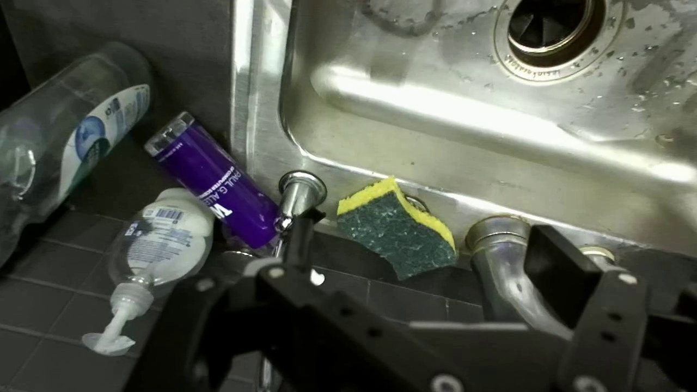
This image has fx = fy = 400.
If this photo were rotated 90 degrees clockwise, would the purple bottle located at (182, 146) be above or below the sponge?
above

Sweeping your gaze up the frame from its lower edge, which would you notice first, the sponge or the purple bottle located at (182, 146)?
the sponge

Rotate this picture by 180°. Which side is the purple bottle located at (182, 146) on relative to the sponge, right or left?
right

